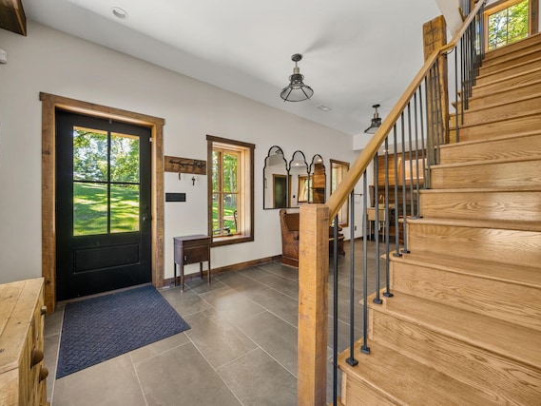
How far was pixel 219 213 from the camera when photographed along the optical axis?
13.1 feet

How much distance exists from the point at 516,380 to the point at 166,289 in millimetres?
3161

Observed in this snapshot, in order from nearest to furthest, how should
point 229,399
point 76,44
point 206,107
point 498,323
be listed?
point 498,323, point 229,399, point 76,44, point 206,107

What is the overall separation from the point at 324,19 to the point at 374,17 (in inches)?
18.9

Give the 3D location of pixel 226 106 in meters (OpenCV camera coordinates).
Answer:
(-0.70, -1.53, 3.85)

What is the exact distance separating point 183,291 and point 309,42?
3.31 meters

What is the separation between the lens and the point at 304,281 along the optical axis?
1043 mm

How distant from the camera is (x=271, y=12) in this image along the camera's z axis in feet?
7.60

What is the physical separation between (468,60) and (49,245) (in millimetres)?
4826

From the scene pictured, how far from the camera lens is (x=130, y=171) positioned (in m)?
3.06

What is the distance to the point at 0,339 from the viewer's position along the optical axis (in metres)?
0.78

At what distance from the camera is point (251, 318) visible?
2382 millimetres

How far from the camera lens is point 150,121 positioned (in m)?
3.07

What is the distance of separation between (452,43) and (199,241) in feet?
11.0

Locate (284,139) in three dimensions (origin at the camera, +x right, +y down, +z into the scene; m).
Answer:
(0.27, -1.24, 4.72)

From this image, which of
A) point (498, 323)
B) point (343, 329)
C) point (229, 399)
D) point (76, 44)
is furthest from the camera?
point (76, 44)

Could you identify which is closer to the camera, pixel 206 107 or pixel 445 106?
pixel 445 106

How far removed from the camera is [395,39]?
2.71 metres

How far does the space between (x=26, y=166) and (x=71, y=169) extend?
38 centimetres

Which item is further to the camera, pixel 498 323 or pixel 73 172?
pixel 73 172

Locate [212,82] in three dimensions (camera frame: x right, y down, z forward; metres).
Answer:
(-0.87, -1.79, 3.59)

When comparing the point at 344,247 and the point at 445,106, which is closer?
the point at 445,106

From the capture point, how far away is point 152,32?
8.29 feet
